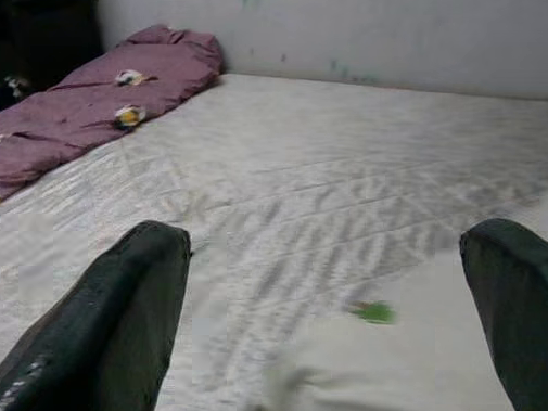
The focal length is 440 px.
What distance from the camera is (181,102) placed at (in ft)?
4.35

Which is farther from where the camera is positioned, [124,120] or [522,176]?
[124,120]

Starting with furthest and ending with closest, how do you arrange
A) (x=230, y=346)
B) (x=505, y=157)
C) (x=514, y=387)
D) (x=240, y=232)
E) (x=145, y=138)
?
(x=145, y=138) > (x=505, y=157) > (x=240, y=232) > (x=230, y=346) > (x=514, y=387)

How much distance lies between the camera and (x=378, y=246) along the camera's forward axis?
700 mm

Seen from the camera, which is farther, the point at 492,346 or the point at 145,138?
the point at 145,138

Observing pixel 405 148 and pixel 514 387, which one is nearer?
pixel 514 387

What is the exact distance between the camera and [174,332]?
9.7cm

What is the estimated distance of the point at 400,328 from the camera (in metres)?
0.38

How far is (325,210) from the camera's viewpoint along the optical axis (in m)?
0.80

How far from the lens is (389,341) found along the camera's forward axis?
0.37 meters

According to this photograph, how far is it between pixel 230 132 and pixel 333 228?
0.48 m

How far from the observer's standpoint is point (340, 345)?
39.2 cm

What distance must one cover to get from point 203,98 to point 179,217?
65.8 centimetres

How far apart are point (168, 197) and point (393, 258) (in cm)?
43.9

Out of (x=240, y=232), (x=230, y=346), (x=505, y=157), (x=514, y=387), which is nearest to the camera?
(x=514, y=387)

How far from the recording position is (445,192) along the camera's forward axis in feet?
2.73

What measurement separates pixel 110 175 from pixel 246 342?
0.56 m

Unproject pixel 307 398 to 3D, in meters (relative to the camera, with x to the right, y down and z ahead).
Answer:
(0.030, 0.172, 0.391)

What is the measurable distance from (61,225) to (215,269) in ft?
1.07

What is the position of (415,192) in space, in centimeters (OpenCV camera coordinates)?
(27.0, -2.4, 83.3)

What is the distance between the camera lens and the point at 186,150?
104.4 centimetres

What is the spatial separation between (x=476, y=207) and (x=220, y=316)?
0.50 metres

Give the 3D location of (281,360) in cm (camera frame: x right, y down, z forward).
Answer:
(0.8, 15.1, 42.9)
